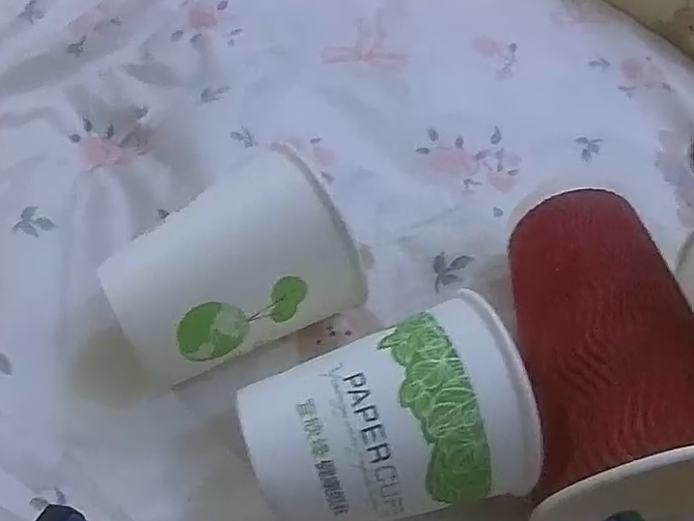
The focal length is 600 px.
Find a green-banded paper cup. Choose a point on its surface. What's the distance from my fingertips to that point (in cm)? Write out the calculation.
Where the fingertips would meet: at (339, 500), depth ~ 13.1 cm
Green-banded paper cup: at (386, 416), depth ~ 17.0 cm
Forward = object depth - fingertip depth = 17.0 - 13.1 = 3.9 cm
Right of the fingertips ~ 1.3 cm
Down from the fingertips ~ -1.5 cm
Total distance = sqrt(forward**2 + right**2 + down**2) = sqrt(3.9**2 + 1.3**2 + (-1.5)**2) = 4.4 cm
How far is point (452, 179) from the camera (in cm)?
29.1
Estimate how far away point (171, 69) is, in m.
0.306
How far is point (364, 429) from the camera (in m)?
0.170
